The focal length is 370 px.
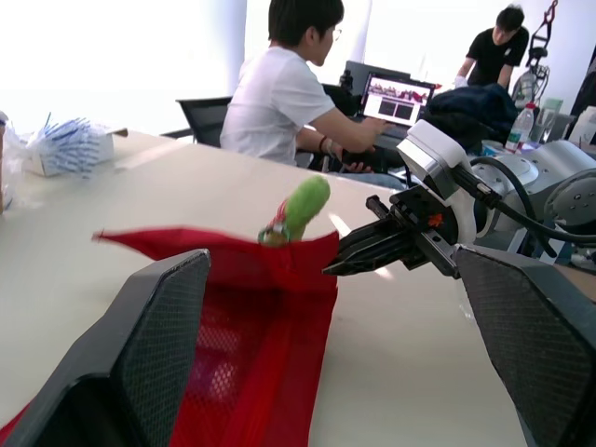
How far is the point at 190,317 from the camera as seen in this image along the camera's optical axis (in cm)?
8.7

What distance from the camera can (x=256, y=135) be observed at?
1.011 m

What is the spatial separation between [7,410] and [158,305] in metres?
0.249

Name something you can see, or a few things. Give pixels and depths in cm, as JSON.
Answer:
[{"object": "charm", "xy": [300, 207], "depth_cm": 24.6}]

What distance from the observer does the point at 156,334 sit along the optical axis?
68 mm

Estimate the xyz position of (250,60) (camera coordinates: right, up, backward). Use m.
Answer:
(-0.141, 0.463, -1.024)

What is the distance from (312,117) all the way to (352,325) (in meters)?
0.728

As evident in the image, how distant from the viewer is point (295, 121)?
0.982 m

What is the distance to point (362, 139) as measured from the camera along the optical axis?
101.1 cm

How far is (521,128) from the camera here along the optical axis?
1.276 m

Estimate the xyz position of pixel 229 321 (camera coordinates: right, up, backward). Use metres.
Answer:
(-0.063, -0.084, -0.322)

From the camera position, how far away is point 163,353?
2.77 inches

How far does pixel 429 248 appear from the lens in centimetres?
29.0

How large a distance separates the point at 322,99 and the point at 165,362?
982 mm

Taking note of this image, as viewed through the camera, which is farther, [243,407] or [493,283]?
[243,407]

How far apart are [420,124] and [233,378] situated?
242 millimetres

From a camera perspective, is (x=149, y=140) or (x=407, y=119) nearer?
(x=149, y=140)

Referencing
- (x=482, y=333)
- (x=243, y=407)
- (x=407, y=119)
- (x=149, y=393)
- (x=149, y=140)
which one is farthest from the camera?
(x=407, y=119)
